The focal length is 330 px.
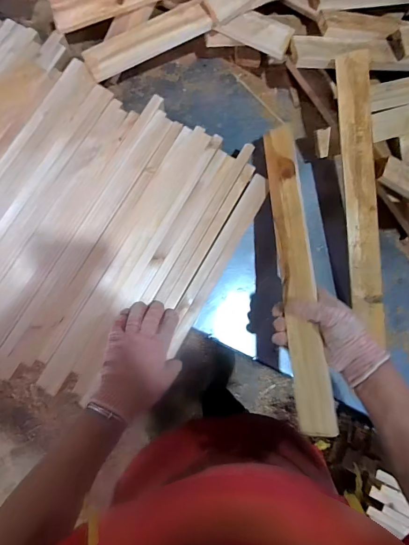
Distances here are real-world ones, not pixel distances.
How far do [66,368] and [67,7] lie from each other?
0.617 meters

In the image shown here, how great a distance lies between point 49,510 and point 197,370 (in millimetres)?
960

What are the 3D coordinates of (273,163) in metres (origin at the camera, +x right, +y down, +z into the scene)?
(0.124, -0.194, 0.595)

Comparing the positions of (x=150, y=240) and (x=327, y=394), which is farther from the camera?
(x=150, y=240)

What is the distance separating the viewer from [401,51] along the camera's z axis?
0.604 metres

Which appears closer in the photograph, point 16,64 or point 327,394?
point 327,394

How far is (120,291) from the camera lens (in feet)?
1.830

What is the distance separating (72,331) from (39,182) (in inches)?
10.19

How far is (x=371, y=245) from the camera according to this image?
1.946 feet

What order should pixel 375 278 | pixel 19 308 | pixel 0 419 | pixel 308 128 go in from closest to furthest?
pixel 19 308 → pixel 375 278 → pixel 308 128 → pixel 0 419

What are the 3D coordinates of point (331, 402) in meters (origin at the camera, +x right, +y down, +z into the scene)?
(0.179, 0.183, 0.468)

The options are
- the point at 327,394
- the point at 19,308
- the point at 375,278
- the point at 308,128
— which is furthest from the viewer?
the point at 308,128

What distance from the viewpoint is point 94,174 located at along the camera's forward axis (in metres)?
0.576

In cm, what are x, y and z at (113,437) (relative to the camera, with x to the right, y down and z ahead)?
(-12.1, 21.7, 43.9)

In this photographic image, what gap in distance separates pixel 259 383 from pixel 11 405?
0.967 metres

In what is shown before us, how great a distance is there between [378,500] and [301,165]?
78.4 cm

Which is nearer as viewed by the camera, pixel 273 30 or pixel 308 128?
pixel 273 30

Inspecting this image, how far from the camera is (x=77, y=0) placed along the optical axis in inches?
22.71

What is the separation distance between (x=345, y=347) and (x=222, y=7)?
1.912 feet

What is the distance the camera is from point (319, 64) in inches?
23.51

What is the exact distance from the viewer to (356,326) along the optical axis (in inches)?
18.13

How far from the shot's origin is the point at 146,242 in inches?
22.60

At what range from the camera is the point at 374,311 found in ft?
1.935
